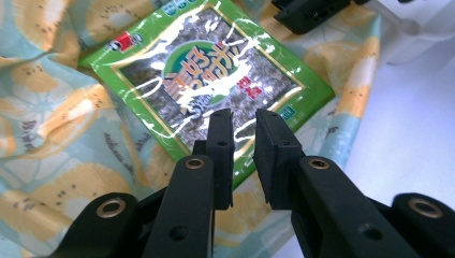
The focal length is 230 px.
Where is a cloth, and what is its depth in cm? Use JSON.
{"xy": [81, 153], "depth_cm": 12.3}
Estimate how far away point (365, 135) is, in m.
0.164
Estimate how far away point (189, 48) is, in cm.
15.6
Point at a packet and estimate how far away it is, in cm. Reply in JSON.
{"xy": [196, 62], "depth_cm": 15.3}
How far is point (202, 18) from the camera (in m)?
0.163
